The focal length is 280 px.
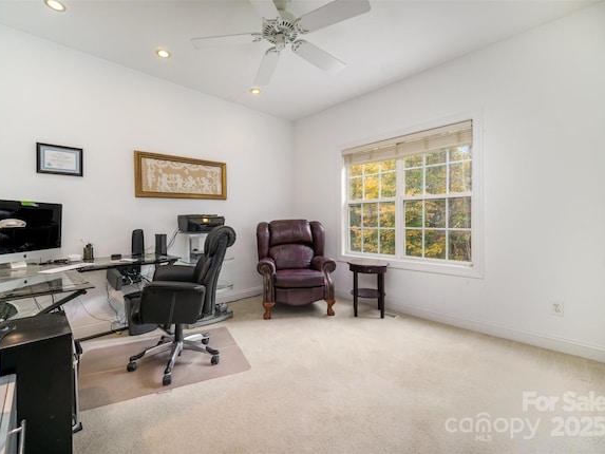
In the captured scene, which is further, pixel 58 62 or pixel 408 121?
pixel 408 121

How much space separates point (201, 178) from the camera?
353 cm

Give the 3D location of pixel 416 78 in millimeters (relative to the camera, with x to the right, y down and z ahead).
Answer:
(1294, -1693, 3206)

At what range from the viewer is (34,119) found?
2.39 metres

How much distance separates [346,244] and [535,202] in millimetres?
2162

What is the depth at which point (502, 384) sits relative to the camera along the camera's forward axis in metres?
1.93

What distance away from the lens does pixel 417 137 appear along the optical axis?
3.23 metres

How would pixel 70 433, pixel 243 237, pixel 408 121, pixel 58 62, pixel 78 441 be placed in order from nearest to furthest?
1. pixel 70 433
2. pixel 78 441
3. pixel 58 62
4. pixel 408 121
5. pixel 243 237

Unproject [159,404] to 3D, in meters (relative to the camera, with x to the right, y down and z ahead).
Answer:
(-0.89, 1.11, 1.70)

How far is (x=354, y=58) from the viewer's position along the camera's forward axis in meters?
2.83

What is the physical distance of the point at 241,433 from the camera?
58.4 inches

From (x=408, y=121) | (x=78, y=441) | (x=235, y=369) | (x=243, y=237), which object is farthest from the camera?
(x=243, y=237)

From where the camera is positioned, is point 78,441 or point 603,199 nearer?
point 78,441

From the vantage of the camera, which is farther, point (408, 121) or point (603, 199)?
point (408, 121)

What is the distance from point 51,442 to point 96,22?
9.52ft

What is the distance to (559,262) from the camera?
2416 millimetres

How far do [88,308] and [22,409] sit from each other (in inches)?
75.0

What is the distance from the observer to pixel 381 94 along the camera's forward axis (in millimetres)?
3514

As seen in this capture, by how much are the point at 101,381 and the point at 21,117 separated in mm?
2327

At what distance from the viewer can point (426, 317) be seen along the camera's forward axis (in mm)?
3179

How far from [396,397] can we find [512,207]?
2.04m

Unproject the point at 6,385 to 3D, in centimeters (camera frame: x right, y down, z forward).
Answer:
(-88, 47, 79)

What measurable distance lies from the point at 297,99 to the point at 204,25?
1.66m
